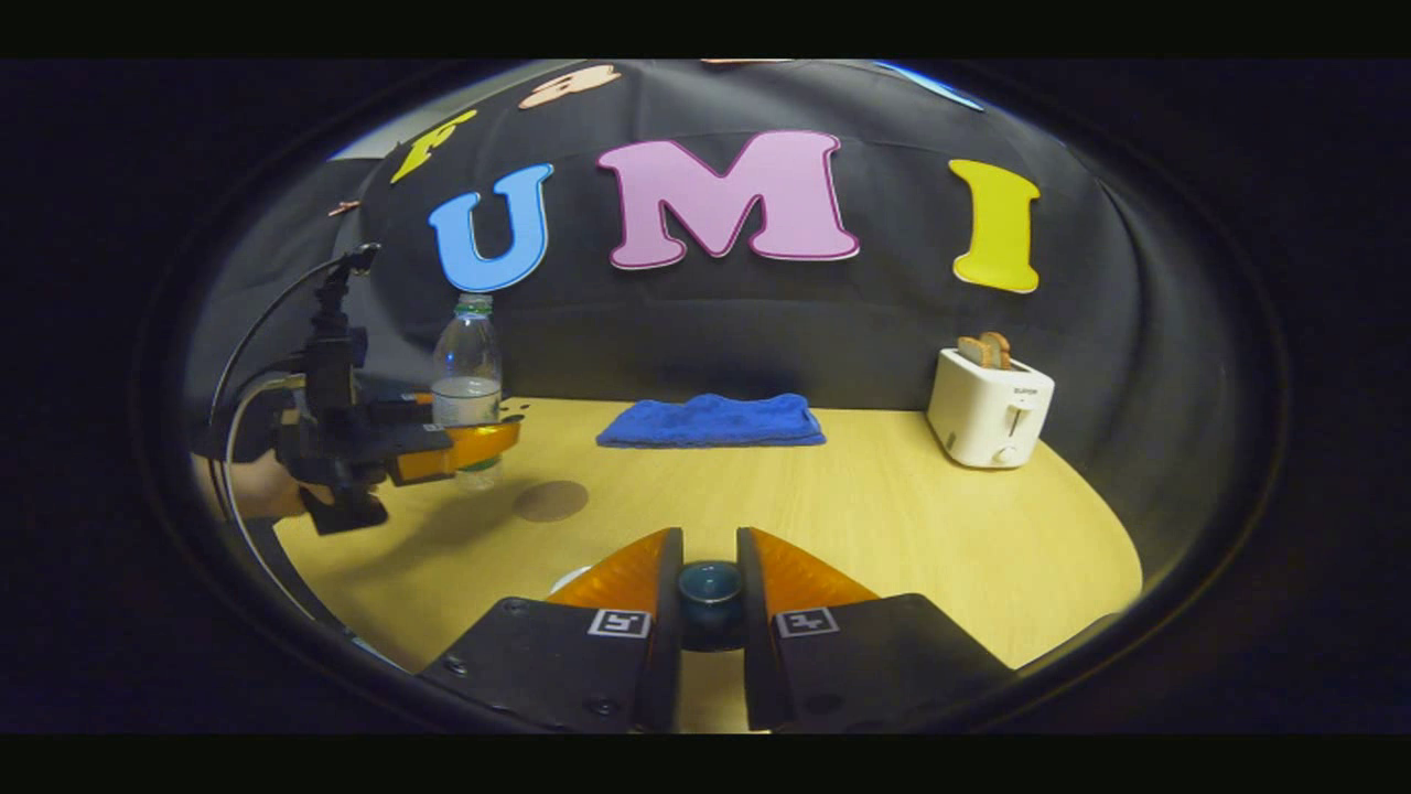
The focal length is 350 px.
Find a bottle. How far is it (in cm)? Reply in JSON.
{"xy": [453, 398], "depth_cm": 21.2}
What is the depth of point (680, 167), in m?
0.418
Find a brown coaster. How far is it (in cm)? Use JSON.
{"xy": [551, 500], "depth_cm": 40.2}
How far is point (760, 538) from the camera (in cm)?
13.1
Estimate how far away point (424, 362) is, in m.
0.674
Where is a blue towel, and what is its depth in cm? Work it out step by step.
Location: (708, 422)
Endpoints: (611, 422), (814, 418)
Size in the image = sqrt((814 - 611)^2 + (422 - 418)^2) = 203 px
True size ≈ 33.2 cm
Distance from the camera = focal length * true size / size in the image = 350 * 33.2 / 203 = 57.2 cm
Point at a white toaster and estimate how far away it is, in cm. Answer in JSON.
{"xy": [987, 411], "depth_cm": 33.0}
